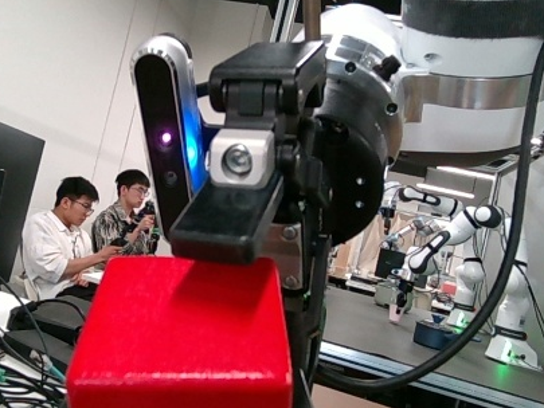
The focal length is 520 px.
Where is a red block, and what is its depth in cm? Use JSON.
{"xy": [179, 396], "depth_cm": 10.6}
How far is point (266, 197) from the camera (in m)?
0.145
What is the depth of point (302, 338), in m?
0.220
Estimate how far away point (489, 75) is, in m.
0.272
